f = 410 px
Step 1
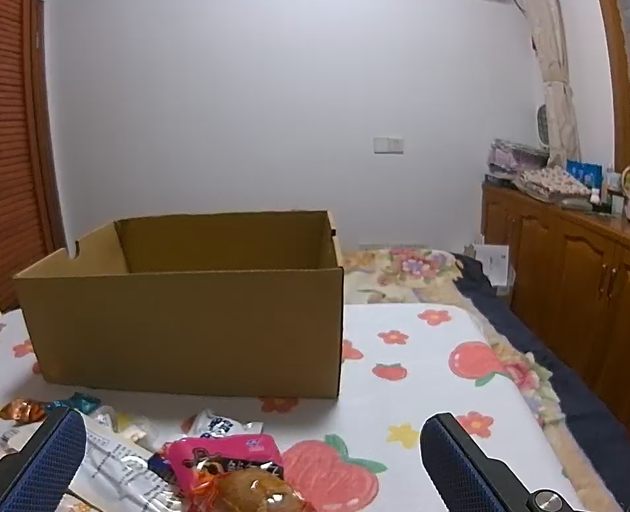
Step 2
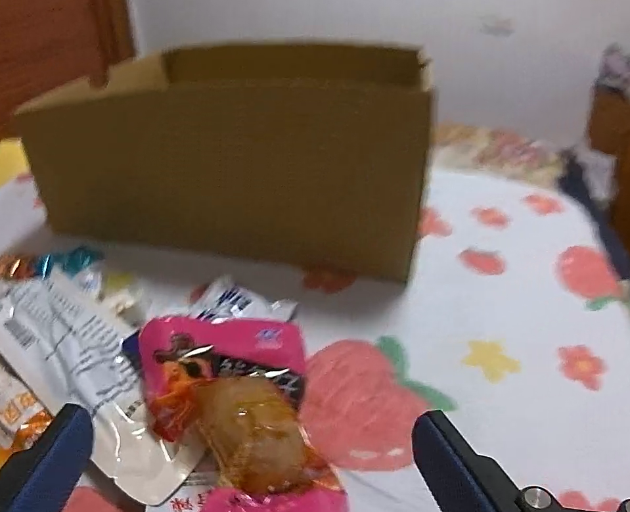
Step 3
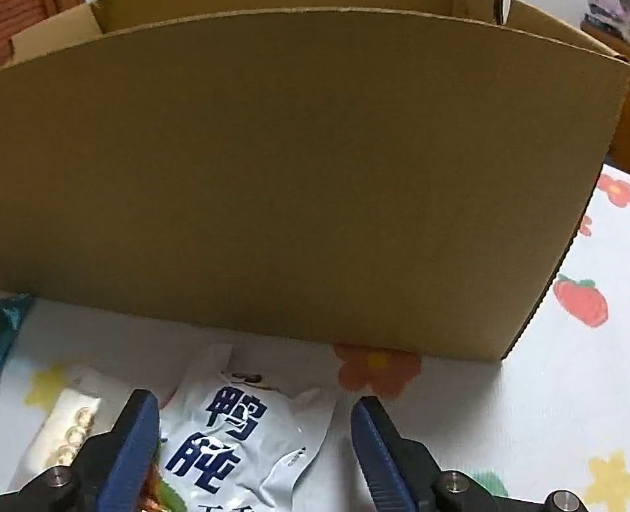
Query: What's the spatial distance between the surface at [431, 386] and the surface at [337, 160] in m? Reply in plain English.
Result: The distance separating the surface at [431, 386] and the surface at [337, 160] is roughly 0.09 meters.
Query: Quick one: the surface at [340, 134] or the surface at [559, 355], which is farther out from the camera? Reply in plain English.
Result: Of the surface at [559, 355] and the surface at [340, 134], the one farther from the camera is the surface at [559, 355].
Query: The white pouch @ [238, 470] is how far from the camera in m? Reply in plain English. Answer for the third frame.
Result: The white pouch @ [238, 470] has a depth from the camera of 0.11 meters.
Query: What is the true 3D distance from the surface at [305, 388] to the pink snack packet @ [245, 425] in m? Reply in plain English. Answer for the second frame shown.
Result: Going straight from the surface at [305, 388] to the pink snack packet @ [245, 425] covers 0.06 meters.
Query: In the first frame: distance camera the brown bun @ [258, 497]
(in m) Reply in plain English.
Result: The camera is separated from the brown bun @ [258, 497] by 0.19 meters.
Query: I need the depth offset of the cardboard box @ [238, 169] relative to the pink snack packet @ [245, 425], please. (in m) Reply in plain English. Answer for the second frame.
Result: Relative to the camera, the cardboard box @ [238, 169] is deeper than the pink snack packet @ [245, 425] by 0.10 meters.
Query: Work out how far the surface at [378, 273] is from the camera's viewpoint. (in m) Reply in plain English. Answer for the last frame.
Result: From where the picture was taken, the surface at [378, 273] is about 0.12 meters away.
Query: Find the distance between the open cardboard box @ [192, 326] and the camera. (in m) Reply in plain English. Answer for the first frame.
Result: The open cardboard box @ [192, 326] appears at a camera distance of 0.31 meters.
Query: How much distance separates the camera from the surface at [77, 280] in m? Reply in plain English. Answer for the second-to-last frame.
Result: The surface at [77, 280] appears at a camera distance of 0.22 meters.
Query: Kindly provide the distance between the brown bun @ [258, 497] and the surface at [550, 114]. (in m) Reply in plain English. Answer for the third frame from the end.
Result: The brown bun @ [258, 497] and the surface at [550, 114] are 2.20 meters apart.
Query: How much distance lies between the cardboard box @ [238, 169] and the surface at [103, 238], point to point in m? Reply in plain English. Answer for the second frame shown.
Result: The distance of the cardboard box @ [238, 169] from the surface at [103, 238] is about 0.15 meters.
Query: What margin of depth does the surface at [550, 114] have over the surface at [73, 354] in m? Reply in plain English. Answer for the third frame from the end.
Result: The surface at [550, 114] is more remote from the camera than the surface at [73, 354] by 1.43 meters.
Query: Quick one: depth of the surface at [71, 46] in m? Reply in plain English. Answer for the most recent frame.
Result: Measured from the camera, the surface at [71, 46] is 0.08 meters away.
